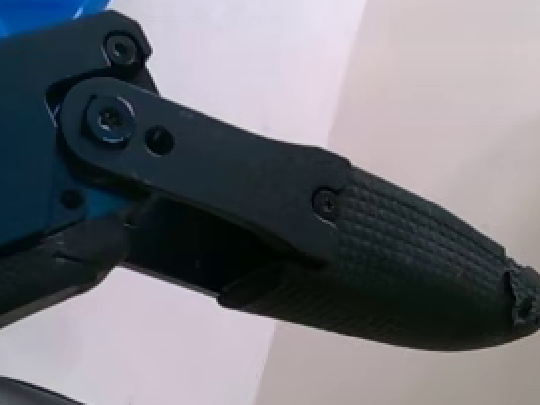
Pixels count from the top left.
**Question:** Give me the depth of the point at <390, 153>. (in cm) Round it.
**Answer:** 74 centimeters.

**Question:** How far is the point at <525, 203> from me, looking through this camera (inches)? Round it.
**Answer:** 28 inches.

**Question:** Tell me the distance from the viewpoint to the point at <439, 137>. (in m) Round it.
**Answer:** 0.73 meters.

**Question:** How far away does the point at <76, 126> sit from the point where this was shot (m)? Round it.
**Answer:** 0.08 meters.

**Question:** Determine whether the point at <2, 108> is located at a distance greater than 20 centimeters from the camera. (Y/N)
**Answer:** N.

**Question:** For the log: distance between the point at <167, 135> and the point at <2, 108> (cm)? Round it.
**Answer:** 2 centimeters.

